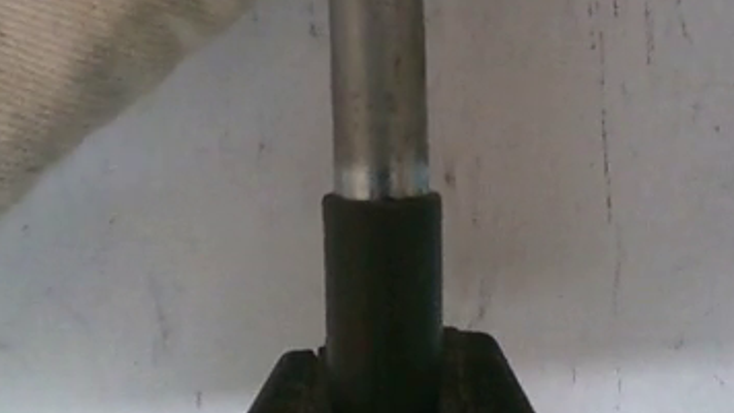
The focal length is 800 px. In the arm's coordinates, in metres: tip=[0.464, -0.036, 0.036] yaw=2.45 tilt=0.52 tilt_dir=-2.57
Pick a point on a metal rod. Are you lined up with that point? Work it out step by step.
Metal rod: at (380, 100)
Where the gripper would land: (374, 378)
Offset right in the picture ≈ -0.003 m
Offset up in the picture ≈ 0.033 m
Picture right, in the arm's axes = (cos(yaw), sin(yaw)) = (cos(2.45), sin(2.45)) = (-0.770, 0.638)
Picture up, in the arm's axes = (-sin(yaw), cos(yaw)) = (-0.638, -0.770)
Move = offset right × picture right + offset up × picture up = -0.003 × (-0.770, 0.638) + 0.033 × (-0.638, -0.770) = (-0.019, -0.027) m
Goal = tip + move = (0.464, -0.036) + (-0.019, -0.027) = (0.445, -0.063) m
Distance to move = √((-0.019)² + (-0.027)²) = 0.033 m
Lined up (within 0.02 m)? 0.033 ≥ 0.02, so no
